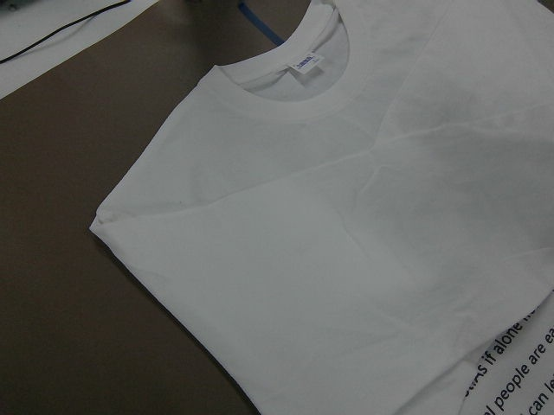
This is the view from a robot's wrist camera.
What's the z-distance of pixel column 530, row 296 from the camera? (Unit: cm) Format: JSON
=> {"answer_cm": 32.0}
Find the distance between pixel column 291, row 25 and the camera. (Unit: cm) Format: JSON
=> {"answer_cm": 43.5}
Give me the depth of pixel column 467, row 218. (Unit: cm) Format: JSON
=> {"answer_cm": 34.8}
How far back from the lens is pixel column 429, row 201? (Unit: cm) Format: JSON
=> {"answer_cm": 35.5}
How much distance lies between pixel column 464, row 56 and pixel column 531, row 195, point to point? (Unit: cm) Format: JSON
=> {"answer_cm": 16.5}
